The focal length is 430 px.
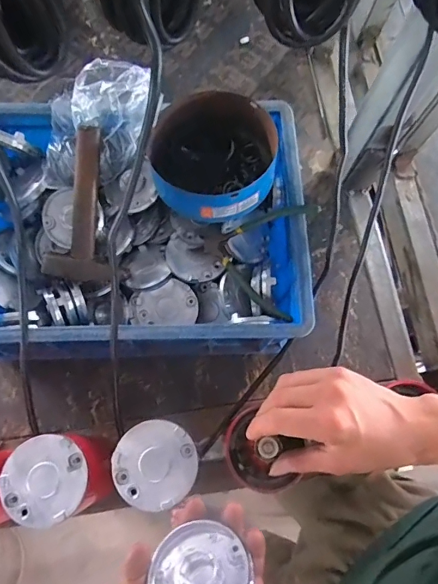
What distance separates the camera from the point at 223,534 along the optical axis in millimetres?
324

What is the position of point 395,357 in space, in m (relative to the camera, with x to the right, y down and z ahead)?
(0.246, 0.091, 0.594)

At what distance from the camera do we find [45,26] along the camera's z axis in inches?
25.60

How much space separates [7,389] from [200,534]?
35.8 cm

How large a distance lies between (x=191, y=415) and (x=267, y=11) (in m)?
0.457

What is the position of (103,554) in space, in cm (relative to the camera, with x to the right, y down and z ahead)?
(-33.5, 76.4, 124.2)

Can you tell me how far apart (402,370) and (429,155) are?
365mm

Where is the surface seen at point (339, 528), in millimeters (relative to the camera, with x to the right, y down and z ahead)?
(132, 259, 469)

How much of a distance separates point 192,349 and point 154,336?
0.435ft

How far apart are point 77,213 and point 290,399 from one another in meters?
0.329

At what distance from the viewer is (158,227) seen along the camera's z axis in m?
0.555

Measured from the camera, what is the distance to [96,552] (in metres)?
1.244

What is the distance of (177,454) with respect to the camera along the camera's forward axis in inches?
15.27

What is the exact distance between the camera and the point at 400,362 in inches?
23.31

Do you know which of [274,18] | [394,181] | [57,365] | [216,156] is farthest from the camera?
[394,181]

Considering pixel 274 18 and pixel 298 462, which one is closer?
pixel 274 18

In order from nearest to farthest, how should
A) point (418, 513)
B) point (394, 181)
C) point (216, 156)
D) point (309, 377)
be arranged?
point (309, 377) → point (418, 513) → point (216, 156) → point (394, 181)

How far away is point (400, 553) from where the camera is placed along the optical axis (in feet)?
1.256

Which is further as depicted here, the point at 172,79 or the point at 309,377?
the point at 172,79

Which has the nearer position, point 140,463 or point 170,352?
point 140,463

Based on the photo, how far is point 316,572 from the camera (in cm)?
45.2

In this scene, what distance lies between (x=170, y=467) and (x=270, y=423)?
105 mm

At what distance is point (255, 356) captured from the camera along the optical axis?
591mm
